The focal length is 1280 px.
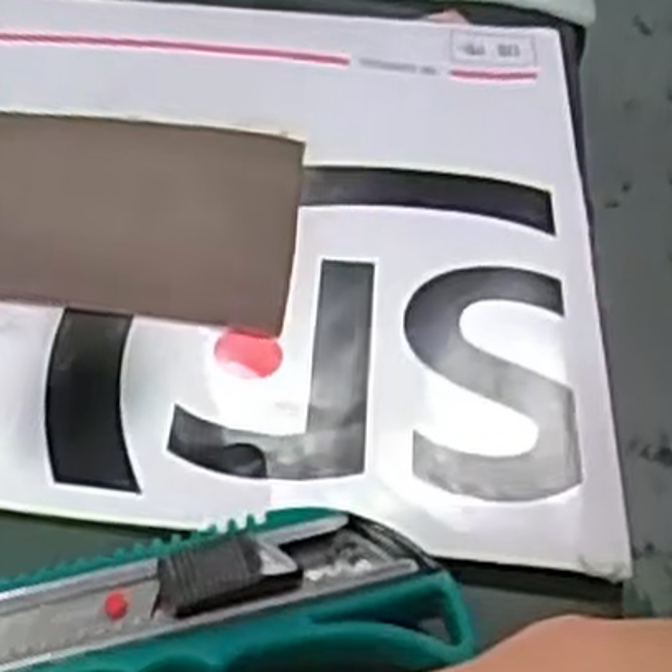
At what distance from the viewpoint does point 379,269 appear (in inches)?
15.51

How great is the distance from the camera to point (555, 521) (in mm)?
329

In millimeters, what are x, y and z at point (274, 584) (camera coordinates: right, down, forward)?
(-14, 55, 295)

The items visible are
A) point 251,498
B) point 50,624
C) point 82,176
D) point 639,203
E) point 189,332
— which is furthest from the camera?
point 639,203

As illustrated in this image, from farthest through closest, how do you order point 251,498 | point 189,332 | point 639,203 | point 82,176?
point 639,203 → point 82,176 → point 189,332 → point 251,498

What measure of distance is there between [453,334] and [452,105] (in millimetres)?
114

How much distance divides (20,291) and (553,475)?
0.509 ft

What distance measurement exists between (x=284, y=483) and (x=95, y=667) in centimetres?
7.2

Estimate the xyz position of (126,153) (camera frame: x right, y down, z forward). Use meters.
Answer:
(-0.068, -0.060, 0.414)

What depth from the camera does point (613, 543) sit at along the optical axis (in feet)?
1.069

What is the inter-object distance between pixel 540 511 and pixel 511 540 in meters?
0.012

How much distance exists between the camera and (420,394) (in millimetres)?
352

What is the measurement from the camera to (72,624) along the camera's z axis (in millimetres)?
284

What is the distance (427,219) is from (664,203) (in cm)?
120.9

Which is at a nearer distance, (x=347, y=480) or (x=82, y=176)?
(x=347, y=480)

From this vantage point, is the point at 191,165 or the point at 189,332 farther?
the point at 191,165

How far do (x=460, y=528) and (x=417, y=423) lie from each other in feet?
0.107

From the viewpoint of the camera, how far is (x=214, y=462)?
0.334m

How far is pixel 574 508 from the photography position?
0.331m

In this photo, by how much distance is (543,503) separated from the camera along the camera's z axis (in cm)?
33.3

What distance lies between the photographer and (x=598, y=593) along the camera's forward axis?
320mm

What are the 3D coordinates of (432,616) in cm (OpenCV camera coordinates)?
(2.0, 6.1, 29.3)

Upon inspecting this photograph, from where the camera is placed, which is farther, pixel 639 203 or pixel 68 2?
pixel 639 203
